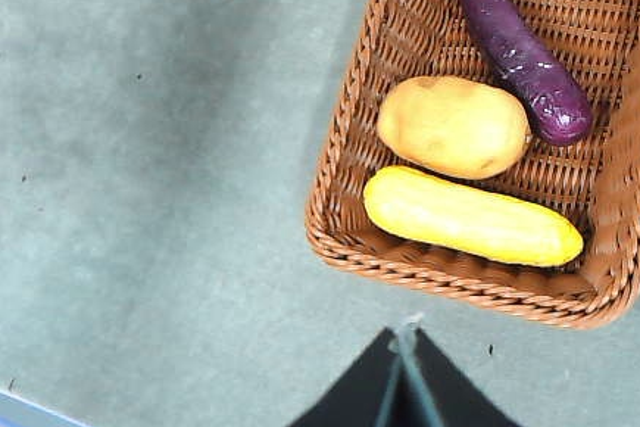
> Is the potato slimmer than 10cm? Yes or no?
yes
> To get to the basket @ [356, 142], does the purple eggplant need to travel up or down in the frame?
down
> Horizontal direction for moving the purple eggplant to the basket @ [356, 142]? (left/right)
left
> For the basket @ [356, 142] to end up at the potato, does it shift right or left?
right
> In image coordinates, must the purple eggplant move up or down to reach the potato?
down
